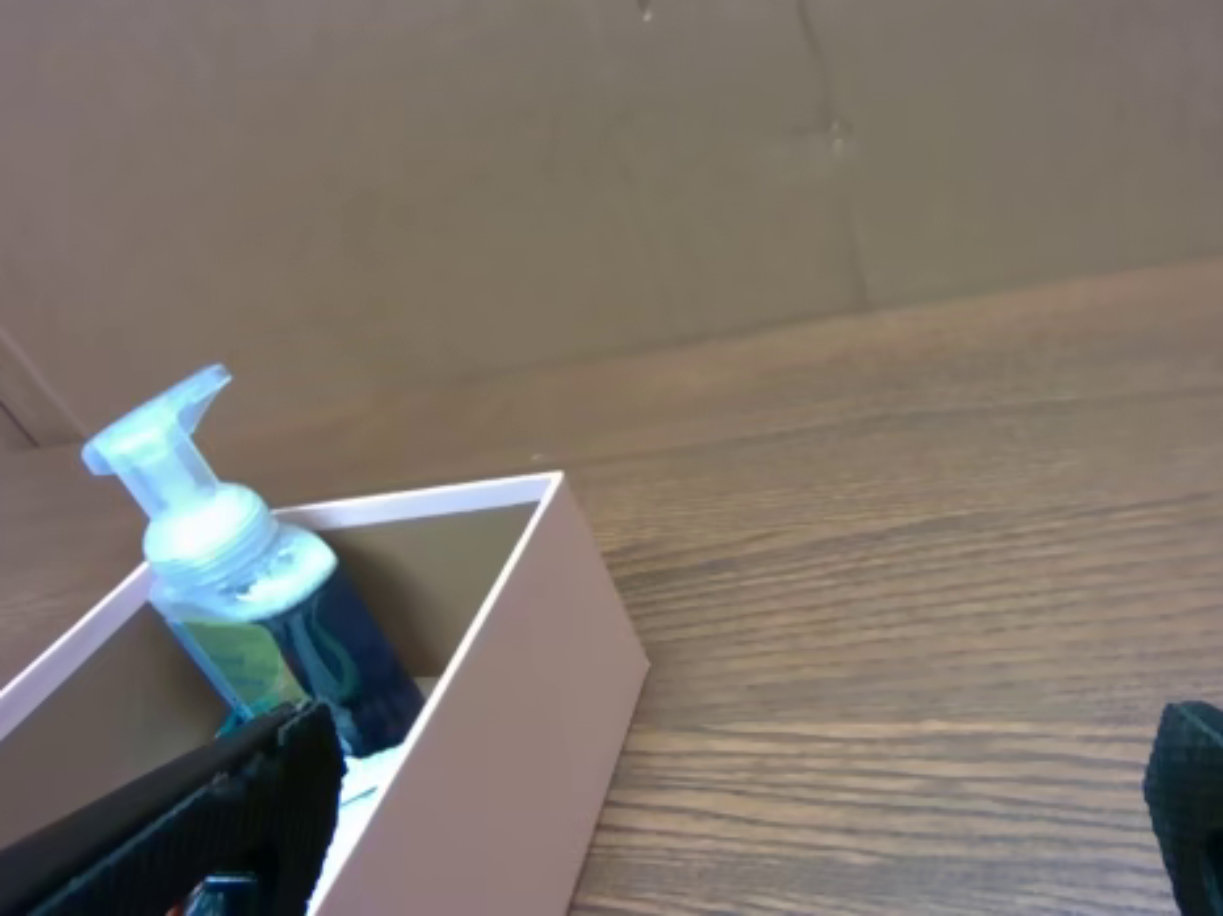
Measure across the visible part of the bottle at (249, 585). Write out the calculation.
Real size ≈ 15.3 cm
Endpoints: (142, 408), (349, 752)
Size in pixels = sqrt((349 - 142)^2 + (752 - 408)^2) = 401 px
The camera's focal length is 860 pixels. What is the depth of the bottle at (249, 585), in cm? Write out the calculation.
Distance = focal length * real size / size in pixels = 860 * 15.3 / 401 = 32.8 cm
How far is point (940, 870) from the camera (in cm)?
26.3
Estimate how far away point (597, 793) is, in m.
0.306
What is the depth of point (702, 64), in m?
0.562
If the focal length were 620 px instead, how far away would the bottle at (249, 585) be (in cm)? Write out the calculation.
Distance = focal length * real size / size in pixels = 620 * 15.3 / 401 = 23.7 cm
